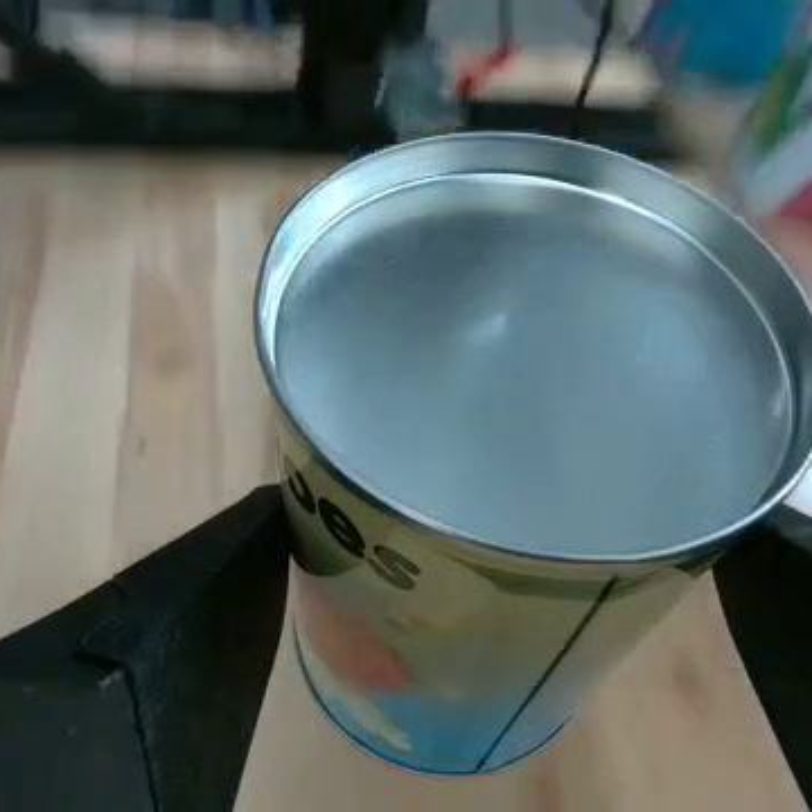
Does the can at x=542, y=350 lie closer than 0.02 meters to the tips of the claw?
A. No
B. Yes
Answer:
A. No
